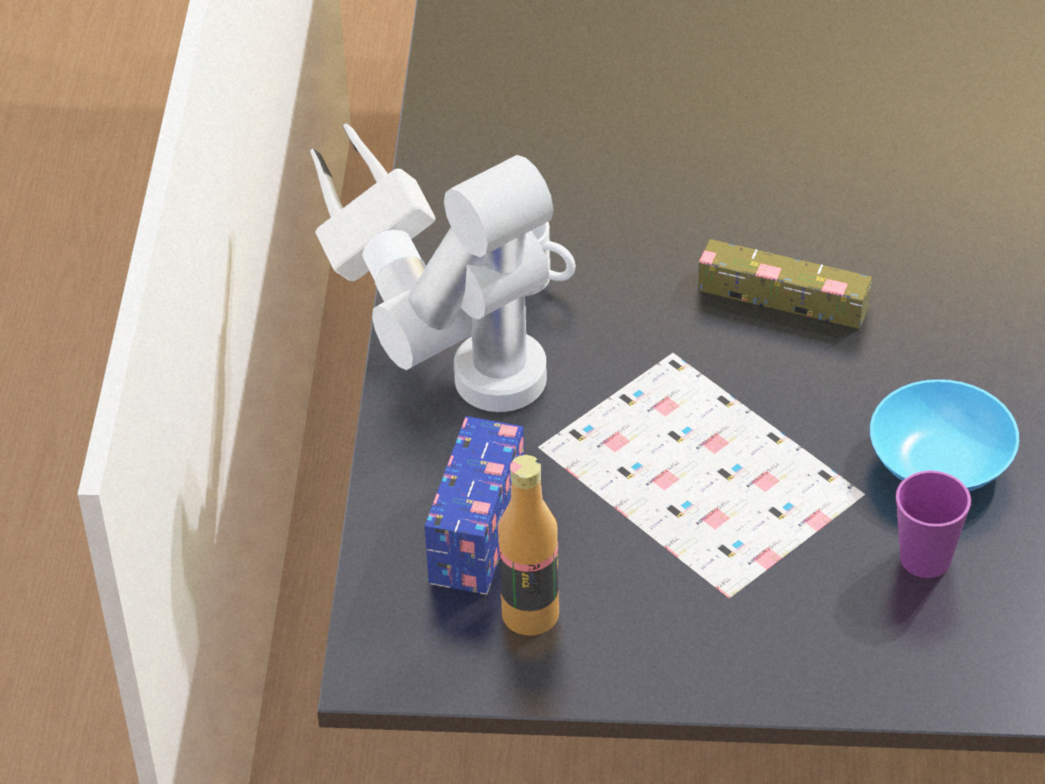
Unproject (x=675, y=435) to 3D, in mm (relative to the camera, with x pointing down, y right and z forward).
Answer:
(49, 170, 3090)

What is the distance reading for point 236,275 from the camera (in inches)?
131.84

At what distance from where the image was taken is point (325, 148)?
4.12 m

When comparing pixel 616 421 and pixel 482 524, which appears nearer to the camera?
pixel 482 524

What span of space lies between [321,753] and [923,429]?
0.97 meters

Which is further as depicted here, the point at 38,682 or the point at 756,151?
the point at 38,682

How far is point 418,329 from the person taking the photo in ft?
10.03

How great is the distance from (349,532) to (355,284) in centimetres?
122.3

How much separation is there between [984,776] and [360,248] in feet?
3.56

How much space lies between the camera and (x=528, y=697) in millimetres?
2847

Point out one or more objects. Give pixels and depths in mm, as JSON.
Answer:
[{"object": "cup", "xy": [930, 521], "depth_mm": 2958}]

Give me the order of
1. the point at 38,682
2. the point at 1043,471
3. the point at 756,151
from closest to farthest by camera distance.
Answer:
1. the point at 1043,471
2. the point at 756,151
3. the point at 38,682

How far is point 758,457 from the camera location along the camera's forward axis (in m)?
3.06

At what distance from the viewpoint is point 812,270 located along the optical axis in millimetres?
3199

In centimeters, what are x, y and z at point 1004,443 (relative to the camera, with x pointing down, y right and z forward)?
(5.7, 52.7, 303.7)

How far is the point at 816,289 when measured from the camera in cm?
317.8

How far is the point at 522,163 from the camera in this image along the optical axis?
2.94 meters

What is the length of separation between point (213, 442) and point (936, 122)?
97.9 centimetres
